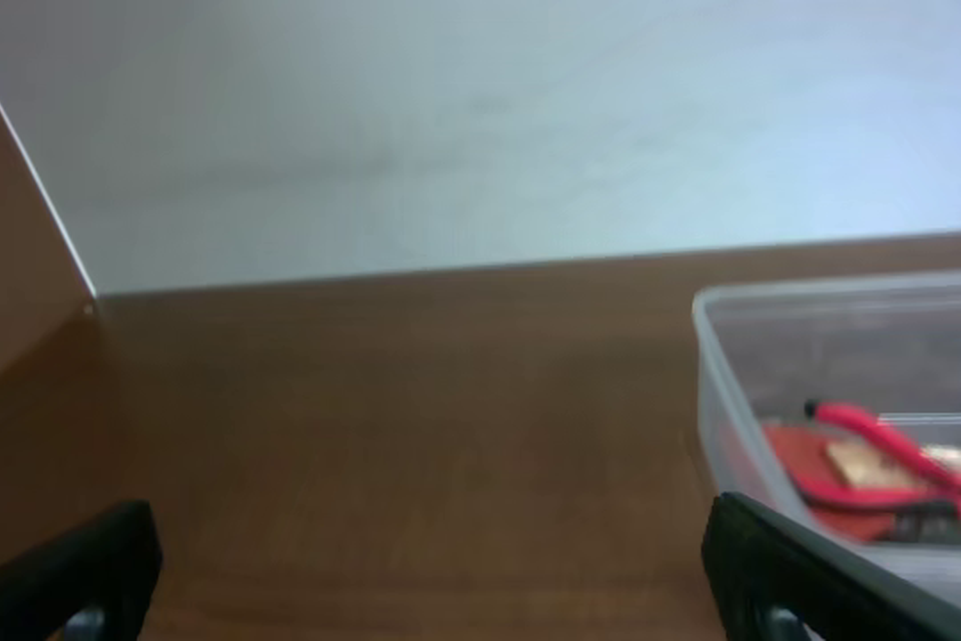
the container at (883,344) lateral offset from the fingertips = Right: 0.27 meters.
fingertips to the container along approach axis = 0.23 meters.
